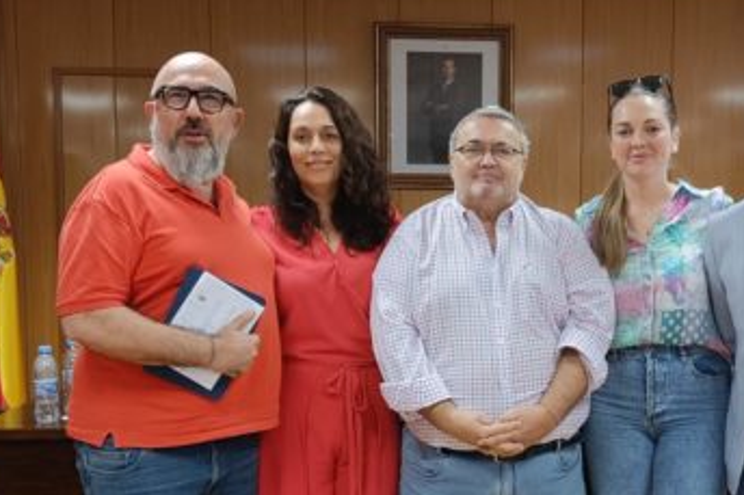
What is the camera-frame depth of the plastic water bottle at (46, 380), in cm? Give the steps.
Edges: (43, 344), (48, 427)
True size across the view: about 24.4 cm
Size in pixels = sqrt((48 - 43)^2 + (427 - 344)^2) = 83 px
Focal length: about 940 px
Depth = focal length * true size / size in pixels = 940 * 24.4 / 83 = 276.3 cm
